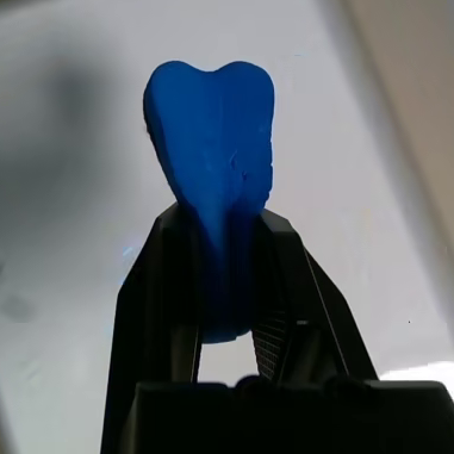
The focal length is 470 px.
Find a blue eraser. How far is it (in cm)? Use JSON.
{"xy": [209, 118], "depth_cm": 12.0}
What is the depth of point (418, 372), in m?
0.231
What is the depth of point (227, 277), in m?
0.113
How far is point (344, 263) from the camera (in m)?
0.234
